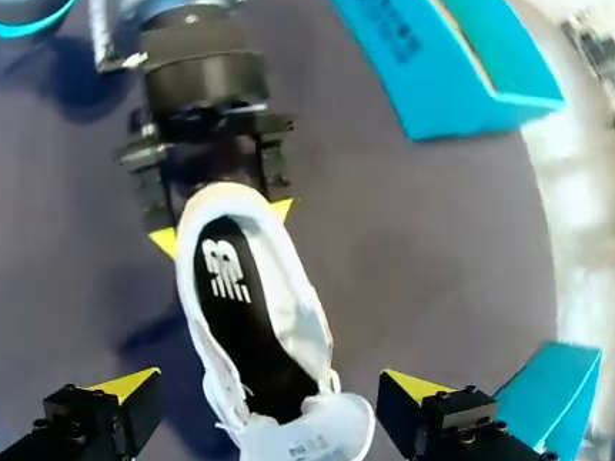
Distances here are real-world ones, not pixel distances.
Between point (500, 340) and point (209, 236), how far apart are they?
1.468ft

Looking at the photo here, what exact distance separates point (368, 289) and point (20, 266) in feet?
1.233

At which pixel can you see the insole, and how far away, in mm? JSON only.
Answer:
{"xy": [230, 279], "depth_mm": 233}

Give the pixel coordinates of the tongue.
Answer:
(306, 454)

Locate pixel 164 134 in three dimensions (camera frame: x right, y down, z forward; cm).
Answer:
(-9.8, -7.1, 18.9)

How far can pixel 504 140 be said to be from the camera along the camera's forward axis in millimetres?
438

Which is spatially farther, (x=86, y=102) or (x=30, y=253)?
(x=86, y=102)

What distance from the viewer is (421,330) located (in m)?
0.332

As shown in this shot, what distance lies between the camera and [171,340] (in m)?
0.245

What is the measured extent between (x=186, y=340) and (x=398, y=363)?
0.239 metres

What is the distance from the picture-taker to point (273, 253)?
0.736 ft

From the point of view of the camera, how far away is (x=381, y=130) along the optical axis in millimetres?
345

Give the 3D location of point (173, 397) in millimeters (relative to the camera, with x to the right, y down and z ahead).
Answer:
(-128, 160, 237)

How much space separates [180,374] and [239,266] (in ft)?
0.408

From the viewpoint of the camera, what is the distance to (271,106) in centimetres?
30.5

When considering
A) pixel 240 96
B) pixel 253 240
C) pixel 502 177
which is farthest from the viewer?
pixel 502 177

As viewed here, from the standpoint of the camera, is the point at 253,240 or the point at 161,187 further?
the point at 253,240

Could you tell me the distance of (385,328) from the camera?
316 mm

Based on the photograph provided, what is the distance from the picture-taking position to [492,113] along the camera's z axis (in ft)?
0.948
